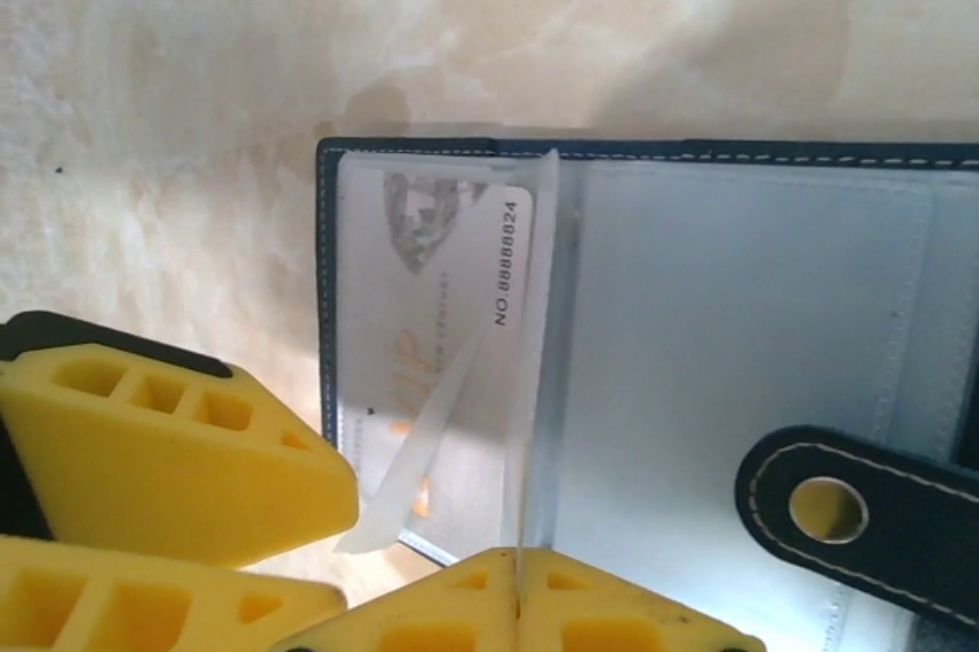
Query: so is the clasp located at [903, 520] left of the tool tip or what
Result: No
